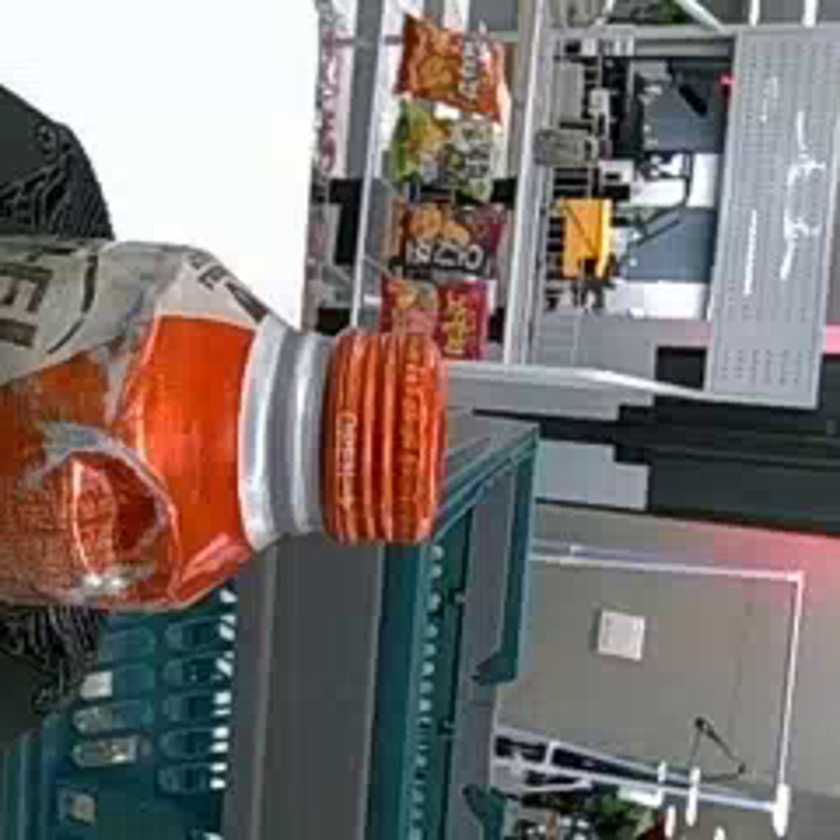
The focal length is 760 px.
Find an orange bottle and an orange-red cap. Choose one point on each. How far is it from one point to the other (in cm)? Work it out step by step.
Orange bottle: pixel (61, 428), depth: about 11.5 cm
Orange-red cap: pixel (390, 383), depth: about 13.0 cm
Gap across the image: about 5.0 cm
Depth gap = 13.0 - 11.5 = 1.5 cm
Total distance = sqrt(gap across the image^2 + depth gap^2) = sqrt(5.0^2 + 1.5^2) = 5.2 cm
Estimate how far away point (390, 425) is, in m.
0.129
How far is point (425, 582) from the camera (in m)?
0.227
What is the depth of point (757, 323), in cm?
138.7
